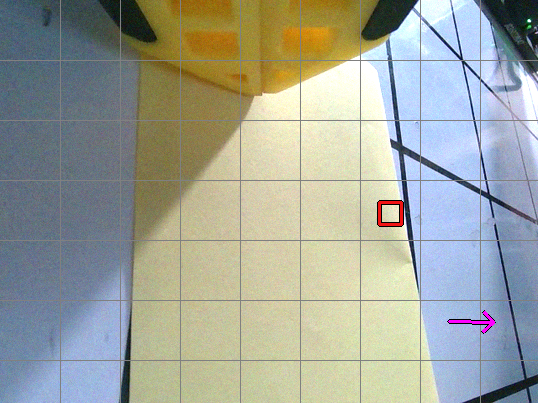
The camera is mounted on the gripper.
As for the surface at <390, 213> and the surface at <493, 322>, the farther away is the surface at <493, 322>.
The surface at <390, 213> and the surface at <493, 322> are 92 mm apart.
